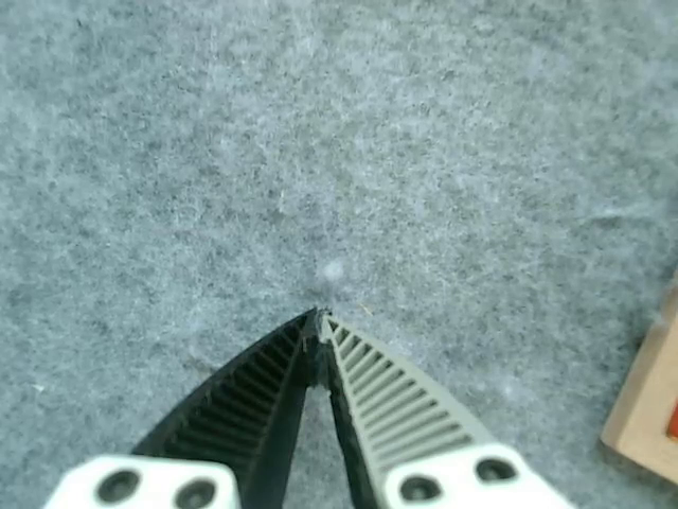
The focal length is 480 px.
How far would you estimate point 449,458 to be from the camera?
0.077m

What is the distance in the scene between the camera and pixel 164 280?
0.446 ft

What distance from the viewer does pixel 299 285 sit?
0.439 ft

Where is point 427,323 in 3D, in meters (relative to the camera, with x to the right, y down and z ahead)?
(0.025, 0.019, 0.134)

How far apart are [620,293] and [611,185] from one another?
0.030 meters

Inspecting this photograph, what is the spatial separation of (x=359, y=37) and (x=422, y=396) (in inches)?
4.04

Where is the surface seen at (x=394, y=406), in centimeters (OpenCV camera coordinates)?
(1.1, 2.9, 9.3)

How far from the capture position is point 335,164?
0.137 m

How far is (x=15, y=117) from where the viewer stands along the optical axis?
14.1 centimetres

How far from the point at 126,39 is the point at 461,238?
114 mm

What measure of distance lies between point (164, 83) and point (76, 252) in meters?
0.055

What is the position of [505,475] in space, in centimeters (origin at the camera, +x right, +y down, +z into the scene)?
(2.6, 3.5, 7.6)

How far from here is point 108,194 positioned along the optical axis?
0.455 ft

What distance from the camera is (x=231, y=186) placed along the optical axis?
13.8 centimetres

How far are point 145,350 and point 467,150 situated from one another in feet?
0.351

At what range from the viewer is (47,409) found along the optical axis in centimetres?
13.3

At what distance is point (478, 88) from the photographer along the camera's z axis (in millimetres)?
138

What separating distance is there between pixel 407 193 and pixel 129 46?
0.093m
